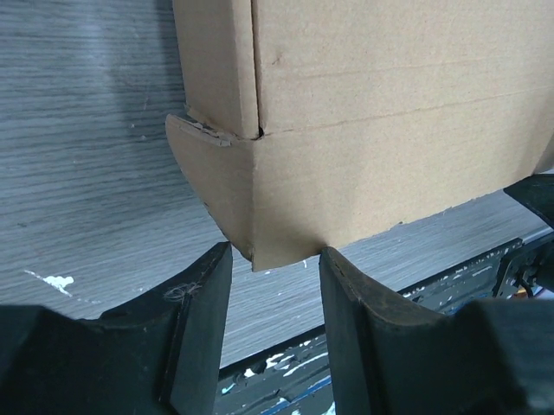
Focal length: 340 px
- How far away does point <499, 61> sit from the point where this was shot? Give it in millimetres. Roughly is fine. Write numbers in words.
- One hundred fifty-one millimetres
- How far away does point <325, 263> sit from the point where this was shot? Give it in millimetres. Roughly is fine. Write numbers in words.
- One hundred twenty-five millimetres
- How far away does point <449, 183> sit from the point where this was shot? Give it in millimetres. Roughly is fine. Write numbers in words.
- One hundred seventy-seven millimetres
- How far away does point <327, 209> sit from the point where this was shot? Give it in millimetres. Roughly is fine. Write numbers in words.
- One hundred thirty-seven millimetres
- How far away does point <166, 353> sit from the point where this was shot? Give it in millimetres. Roughly is fine. Write numbers in words.
- Sixty-five millimetres
